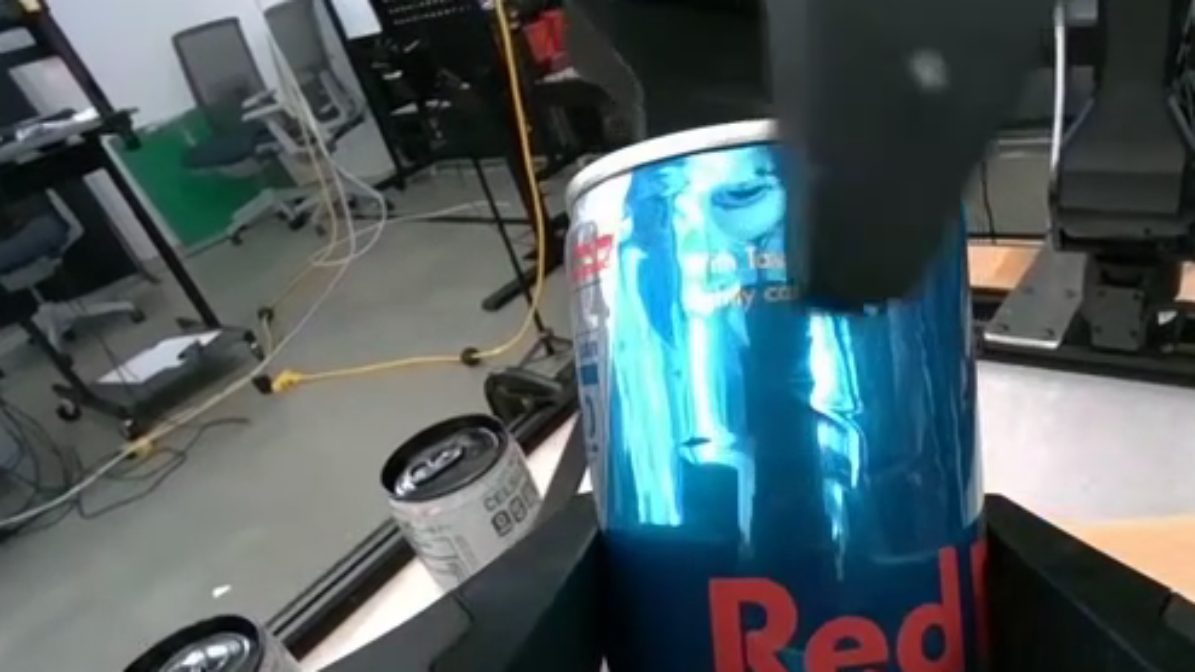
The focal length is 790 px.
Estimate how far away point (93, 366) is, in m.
3.36
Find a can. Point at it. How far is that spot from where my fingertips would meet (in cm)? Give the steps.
Where the fingertips would meet: at (768, 528), depth ≈ 11.0 cm
Can: at (782, 441), depth ≈ 8.2 cm
Ahead = object depth - fingertip depth = 8.2 - 11.0 = -2.8 cm
Right of the fingertips ≈ -0.1 cm
Down from the fingertips ≈ -1.4 cm
Total distance = √(ahead² + right² + down²) = √((-2.8)² + (-0.1)² + (-1.4)²) = 3.1 cm
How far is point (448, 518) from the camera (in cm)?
30.5
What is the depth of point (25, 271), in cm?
300.5
